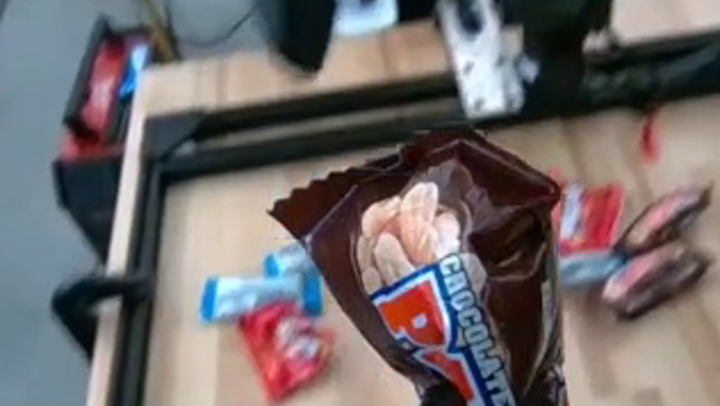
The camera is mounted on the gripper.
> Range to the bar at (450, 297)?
approx. 9.3 cm
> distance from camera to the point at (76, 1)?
approx. 274.3 cm
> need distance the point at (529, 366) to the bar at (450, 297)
approx. 1.5 cm
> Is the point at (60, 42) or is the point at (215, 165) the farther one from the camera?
the point at (60, 42)
